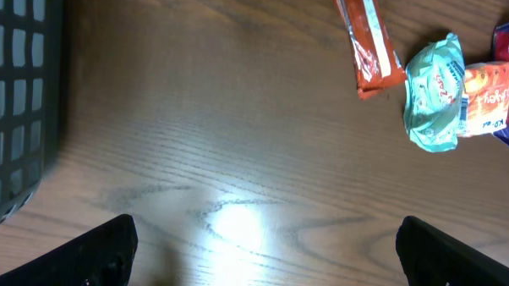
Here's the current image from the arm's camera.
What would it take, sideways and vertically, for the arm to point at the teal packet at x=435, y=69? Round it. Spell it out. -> right: sixteen centimetres / up: one centimetre
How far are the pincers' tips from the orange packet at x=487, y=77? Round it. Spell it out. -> thirty centimetres
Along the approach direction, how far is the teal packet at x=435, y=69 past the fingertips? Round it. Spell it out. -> nineteen centimetres
